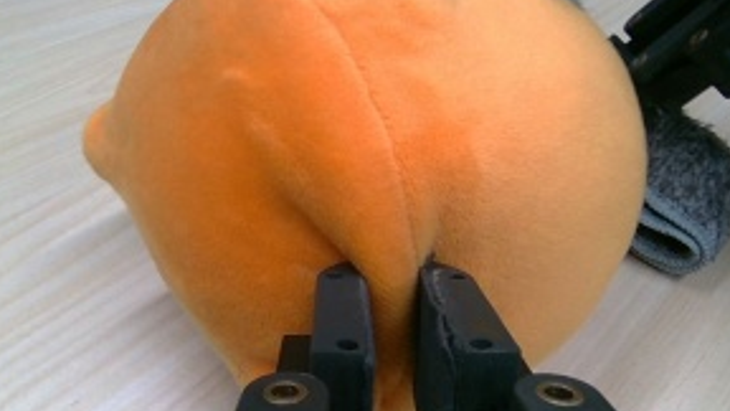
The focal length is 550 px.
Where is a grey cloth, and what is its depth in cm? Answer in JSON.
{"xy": [693, 168], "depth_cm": 18.8}
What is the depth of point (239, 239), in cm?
9.6
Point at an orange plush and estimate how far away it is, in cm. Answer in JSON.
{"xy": [376, 123], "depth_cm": 8.8}
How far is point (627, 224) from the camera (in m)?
0.13
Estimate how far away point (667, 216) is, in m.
0.19
